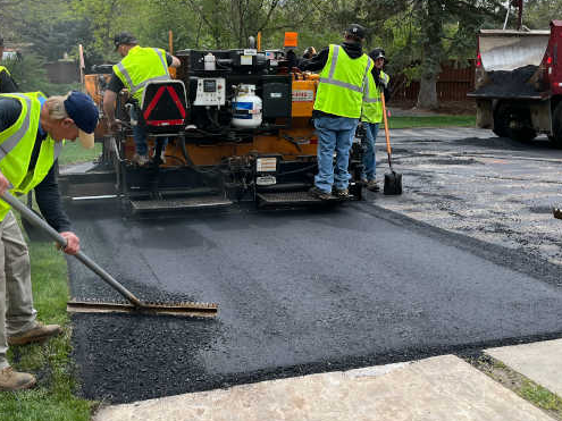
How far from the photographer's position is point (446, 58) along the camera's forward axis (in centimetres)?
1987

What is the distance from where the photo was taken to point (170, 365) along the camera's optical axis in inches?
138

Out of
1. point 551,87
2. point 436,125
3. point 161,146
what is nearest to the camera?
point 161,146

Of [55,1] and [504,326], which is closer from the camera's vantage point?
[504,326]

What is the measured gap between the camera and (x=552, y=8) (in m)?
24.4

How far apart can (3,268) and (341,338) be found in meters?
1.81

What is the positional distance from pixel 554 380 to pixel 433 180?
5.73m

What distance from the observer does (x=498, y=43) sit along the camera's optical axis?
12.2 m

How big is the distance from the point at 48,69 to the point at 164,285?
85.3 ft

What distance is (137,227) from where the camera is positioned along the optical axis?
6.46m

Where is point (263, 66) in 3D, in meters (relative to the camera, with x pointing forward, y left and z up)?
(7.10, 0.18, 1.48)

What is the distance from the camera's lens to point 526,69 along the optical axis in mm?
11778

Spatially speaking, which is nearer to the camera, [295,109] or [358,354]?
[358,354]

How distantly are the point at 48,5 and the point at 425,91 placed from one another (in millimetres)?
14332

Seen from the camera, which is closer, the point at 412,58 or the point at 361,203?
the point at 361,203

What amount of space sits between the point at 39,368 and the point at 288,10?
1824cm

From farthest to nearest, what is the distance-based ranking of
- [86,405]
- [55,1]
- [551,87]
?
1. [55,1]
2. [551,87]
3. [86,405]

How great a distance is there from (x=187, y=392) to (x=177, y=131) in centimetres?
364

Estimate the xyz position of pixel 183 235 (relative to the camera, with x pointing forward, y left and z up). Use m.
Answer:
(6.24, 0.88, -0.22)

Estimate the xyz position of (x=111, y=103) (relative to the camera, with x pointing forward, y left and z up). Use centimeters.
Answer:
(665, 164, 104)

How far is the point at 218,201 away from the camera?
22.6 ft

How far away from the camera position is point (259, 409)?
3070mm

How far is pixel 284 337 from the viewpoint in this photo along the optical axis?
12.8 ft
